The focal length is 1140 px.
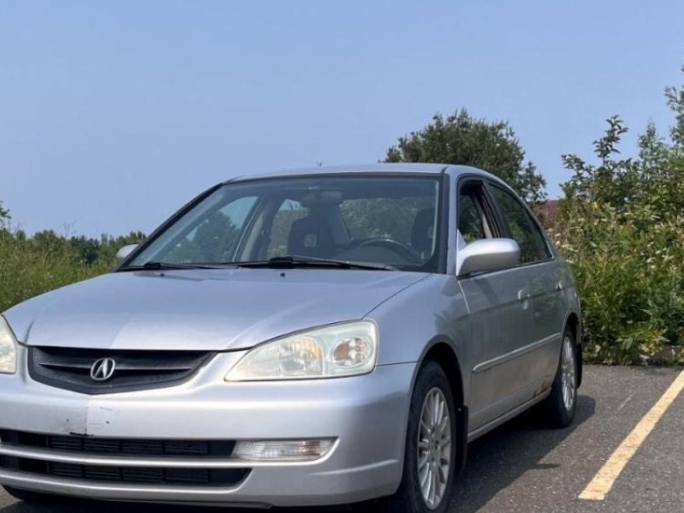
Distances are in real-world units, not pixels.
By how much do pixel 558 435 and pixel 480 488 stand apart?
175cm

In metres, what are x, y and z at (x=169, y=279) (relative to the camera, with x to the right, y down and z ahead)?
(-0.78, 0.10, 5.09)

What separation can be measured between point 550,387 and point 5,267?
7.93 meters

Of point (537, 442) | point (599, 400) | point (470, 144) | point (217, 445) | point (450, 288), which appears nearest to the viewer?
point (217, 445)

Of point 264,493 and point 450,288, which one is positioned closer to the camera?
point 264,493

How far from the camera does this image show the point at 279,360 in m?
4.18

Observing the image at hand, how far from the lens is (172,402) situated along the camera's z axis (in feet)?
13.3

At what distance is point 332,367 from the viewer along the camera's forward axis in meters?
4.20

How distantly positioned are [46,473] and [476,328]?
206 centimetres

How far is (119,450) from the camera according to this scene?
412 cm

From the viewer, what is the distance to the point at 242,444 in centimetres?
406

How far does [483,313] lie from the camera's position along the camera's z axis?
540 centimetres

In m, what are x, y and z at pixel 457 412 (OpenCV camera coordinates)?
(0.51, 0.68, 4.99)

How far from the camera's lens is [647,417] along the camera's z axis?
26.2 ft

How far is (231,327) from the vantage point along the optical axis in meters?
4.24

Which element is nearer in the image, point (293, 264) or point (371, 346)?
point (371, 346)

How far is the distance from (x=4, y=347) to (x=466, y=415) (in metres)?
2.00

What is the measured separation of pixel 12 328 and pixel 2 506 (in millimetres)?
1079

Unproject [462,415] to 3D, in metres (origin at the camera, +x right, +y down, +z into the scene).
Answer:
(0.53, 0.70, 5.00)

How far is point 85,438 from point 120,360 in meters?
0.31

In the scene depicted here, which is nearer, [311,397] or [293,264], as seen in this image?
[311,397]

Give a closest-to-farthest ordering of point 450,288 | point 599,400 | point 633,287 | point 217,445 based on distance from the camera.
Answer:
point 217,445 → point 450,288 → point 599,400 → point 633,287

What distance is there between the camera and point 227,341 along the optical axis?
416 cm
